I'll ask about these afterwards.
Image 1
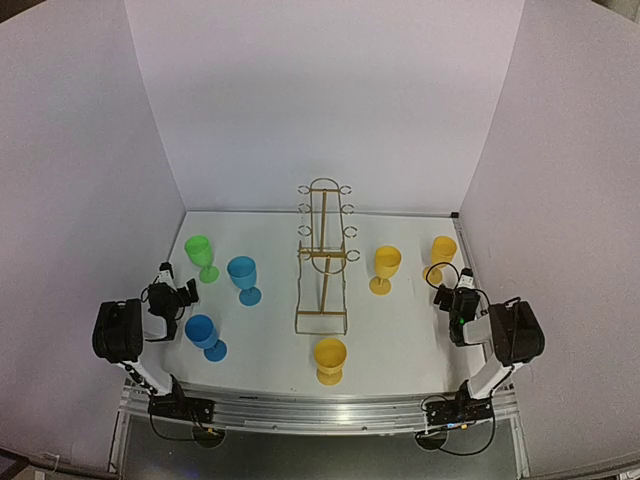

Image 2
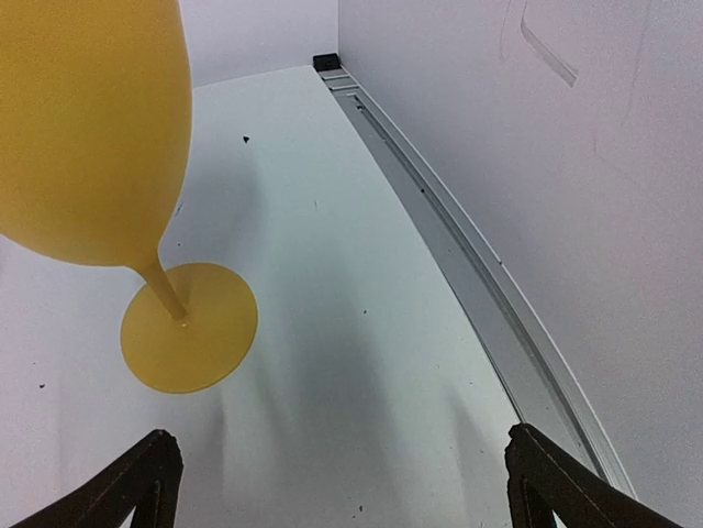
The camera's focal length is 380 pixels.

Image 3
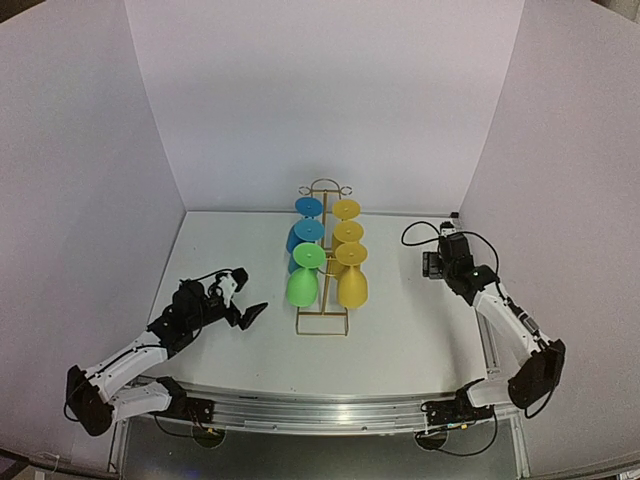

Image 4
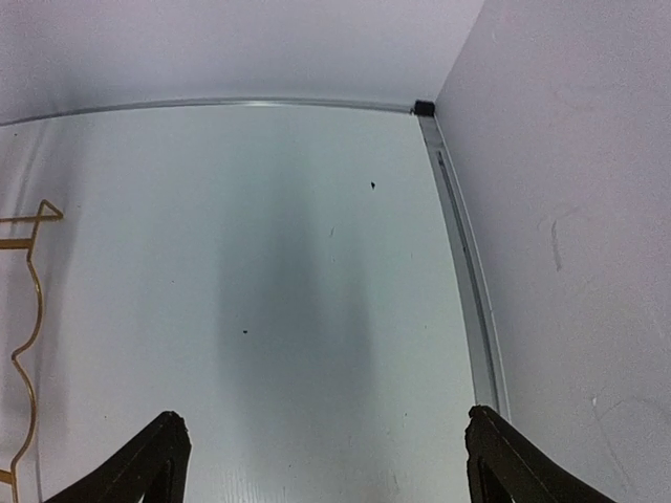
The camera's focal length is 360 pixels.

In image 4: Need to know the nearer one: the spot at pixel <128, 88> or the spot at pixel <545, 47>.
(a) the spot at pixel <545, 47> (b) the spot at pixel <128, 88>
(a) the spot at pixel <545, 47>
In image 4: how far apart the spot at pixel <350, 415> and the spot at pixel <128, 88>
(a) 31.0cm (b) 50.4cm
(b) 50.4cm
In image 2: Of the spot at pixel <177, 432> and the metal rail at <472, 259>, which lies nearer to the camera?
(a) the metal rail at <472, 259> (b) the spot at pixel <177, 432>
(b) the spot at pixel <177, 432>
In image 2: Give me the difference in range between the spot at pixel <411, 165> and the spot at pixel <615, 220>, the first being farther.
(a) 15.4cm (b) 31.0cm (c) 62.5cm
(a) 15.4cm
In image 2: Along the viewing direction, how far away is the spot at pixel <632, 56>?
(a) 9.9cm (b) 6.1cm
(a) 9.9cm
